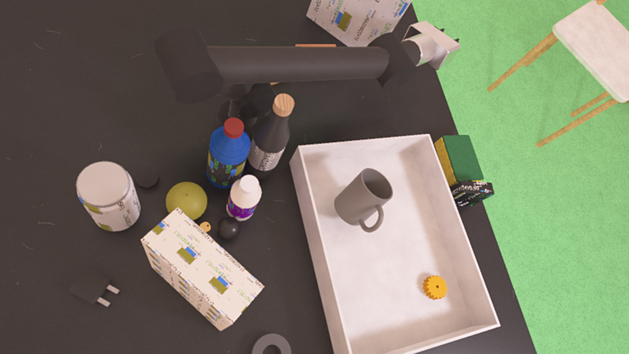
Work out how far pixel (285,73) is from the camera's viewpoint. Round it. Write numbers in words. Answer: Sixty-three centimetres.
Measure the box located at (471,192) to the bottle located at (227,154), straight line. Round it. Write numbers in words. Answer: Fifty-one centimetres.
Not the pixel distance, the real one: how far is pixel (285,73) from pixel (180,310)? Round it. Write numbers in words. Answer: Forty-two centimetres.
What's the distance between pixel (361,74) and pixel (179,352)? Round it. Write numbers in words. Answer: Fifty-six centimetres.
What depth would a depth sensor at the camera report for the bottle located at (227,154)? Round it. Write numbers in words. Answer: Sixty-four centimetres.
